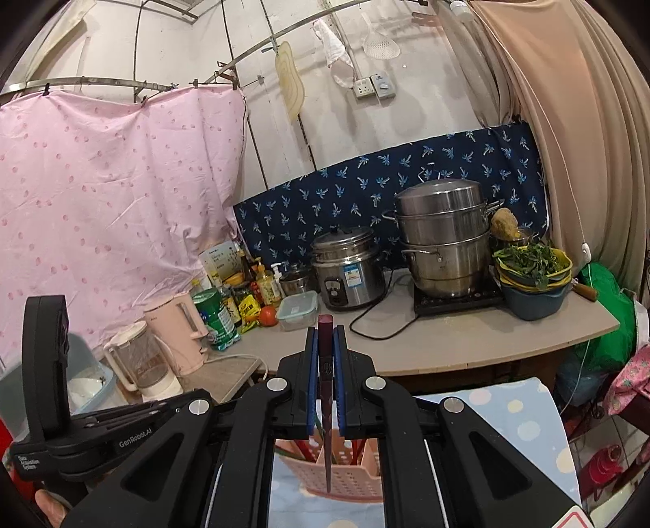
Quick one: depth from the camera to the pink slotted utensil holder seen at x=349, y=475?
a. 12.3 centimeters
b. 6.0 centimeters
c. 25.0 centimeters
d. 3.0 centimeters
c
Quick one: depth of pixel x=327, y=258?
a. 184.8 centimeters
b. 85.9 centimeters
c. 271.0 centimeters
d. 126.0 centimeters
b
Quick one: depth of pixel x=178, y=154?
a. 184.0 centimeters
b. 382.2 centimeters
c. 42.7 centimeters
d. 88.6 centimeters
d
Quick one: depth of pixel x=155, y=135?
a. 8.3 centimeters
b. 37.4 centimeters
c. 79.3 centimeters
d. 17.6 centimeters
c
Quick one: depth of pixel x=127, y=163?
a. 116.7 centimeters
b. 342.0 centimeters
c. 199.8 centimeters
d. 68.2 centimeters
d
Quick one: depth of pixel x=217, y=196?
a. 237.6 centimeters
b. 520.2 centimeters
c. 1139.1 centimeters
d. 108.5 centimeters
d
